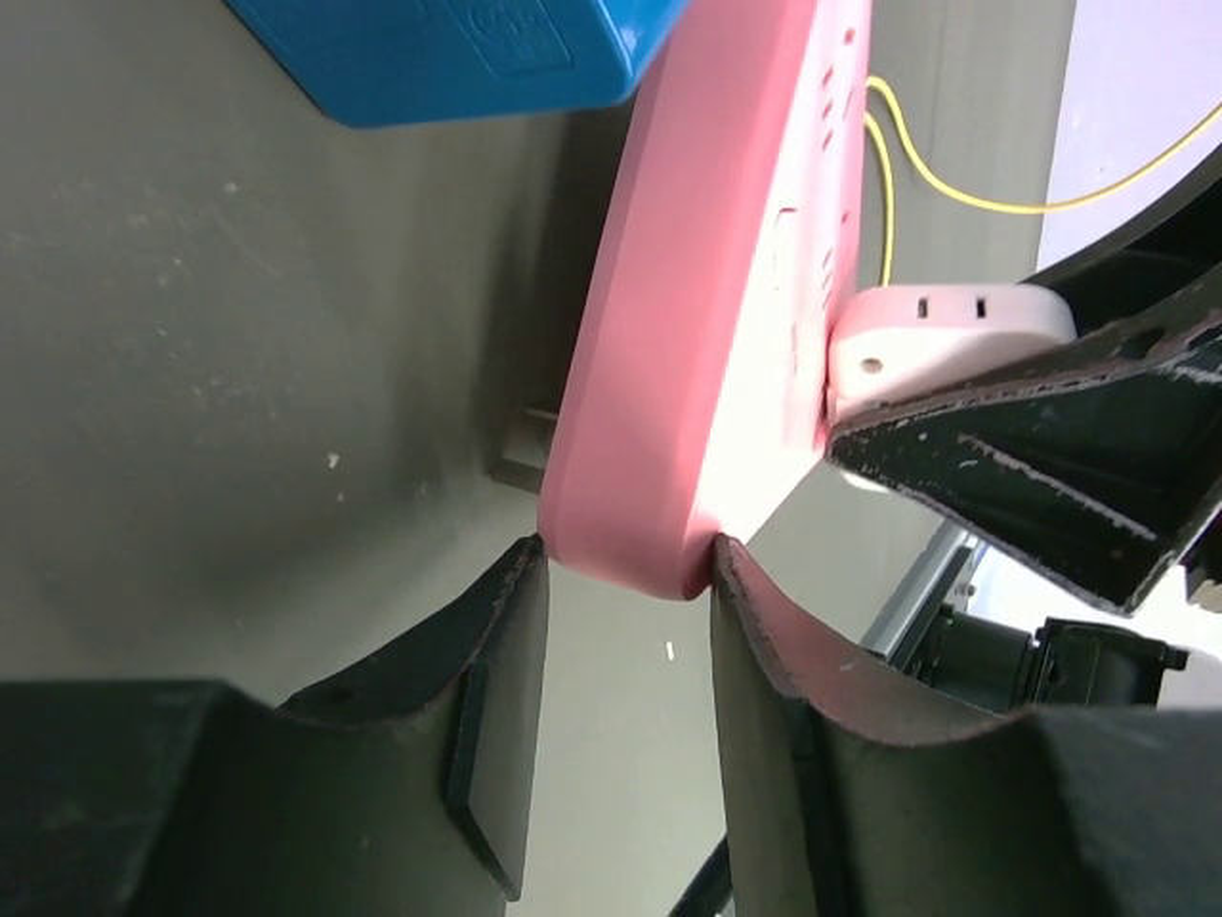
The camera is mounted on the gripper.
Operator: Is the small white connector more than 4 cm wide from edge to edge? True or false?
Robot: False.
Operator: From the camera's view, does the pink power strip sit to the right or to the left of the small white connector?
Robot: Left.
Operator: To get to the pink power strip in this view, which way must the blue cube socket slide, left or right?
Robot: Right.
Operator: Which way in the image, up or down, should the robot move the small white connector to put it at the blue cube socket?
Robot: Up.
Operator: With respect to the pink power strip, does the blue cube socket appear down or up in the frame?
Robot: Up.
